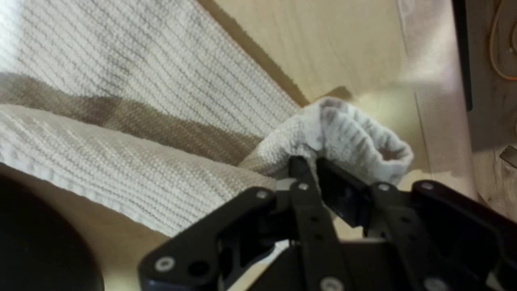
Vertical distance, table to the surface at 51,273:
3.4 centimeters
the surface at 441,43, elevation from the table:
0.0 centimeters
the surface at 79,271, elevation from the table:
1.7 centimeters
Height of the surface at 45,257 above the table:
3.0 centimeters
